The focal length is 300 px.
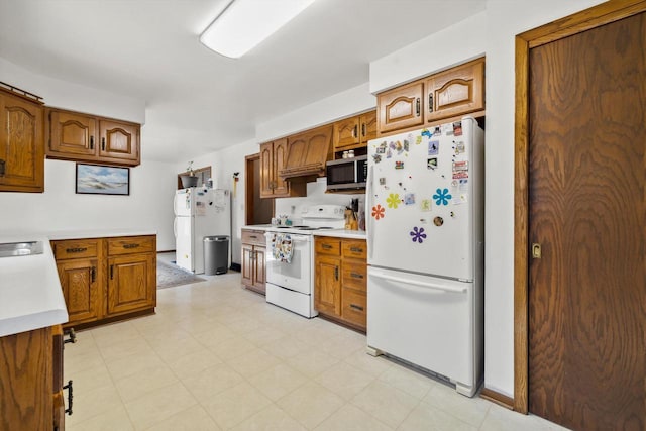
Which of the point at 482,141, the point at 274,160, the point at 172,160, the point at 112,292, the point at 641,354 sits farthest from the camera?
the point at 172,160

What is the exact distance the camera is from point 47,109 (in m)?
2.83

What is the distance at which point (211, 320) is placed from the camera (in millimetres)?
3014

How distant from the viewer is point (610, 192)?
1.43 metres

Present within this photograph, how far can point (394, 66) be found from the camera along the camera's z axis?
2369 millimetres

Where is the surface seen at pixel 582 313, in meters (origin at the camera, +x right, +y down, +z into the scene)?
(1.31, 0.49, 1.50)

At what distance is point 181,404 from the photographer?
1.72 metres

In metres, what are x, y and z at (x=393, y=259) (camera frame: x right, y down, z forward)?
(0.50, 0.32, 2.11)

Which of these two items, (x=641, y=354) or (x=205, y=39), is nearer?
(x=641, y=354)

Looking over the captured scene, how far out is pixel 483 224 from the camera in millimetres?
1906

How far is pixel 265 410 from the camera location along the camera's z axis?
1.68 metres

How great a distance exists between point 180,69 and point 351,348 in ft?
9.16

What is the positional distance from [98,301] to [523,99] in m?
3.74

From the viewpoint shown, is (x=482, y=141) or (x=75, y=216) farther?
(x=75, y=216)

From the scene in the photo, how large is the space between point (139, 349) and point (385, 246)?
2.12 meters

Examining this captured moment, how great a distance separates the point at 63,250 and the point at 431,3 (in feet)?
11.4

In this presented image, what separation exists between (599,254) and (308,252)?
220 cm

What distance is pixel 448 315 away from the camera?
1.85 meters

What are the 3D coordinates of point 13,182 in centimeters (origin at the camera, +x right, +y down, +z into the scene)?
(-236, -25, 227)

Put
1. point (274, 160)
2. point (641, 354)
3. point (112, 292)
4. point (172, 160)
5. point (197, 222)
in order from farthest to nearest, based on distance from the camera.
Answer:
1. point (172, 160)
2. point (197, 222)
3. point (274, 160)
4. point (112, 292)
5. point (641, 354)

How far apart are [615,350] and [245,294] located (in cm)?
354

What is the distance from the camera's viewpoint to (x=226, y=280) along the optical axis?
15.6ft

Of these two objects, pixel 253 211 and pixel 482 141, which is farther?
pixel 253 211
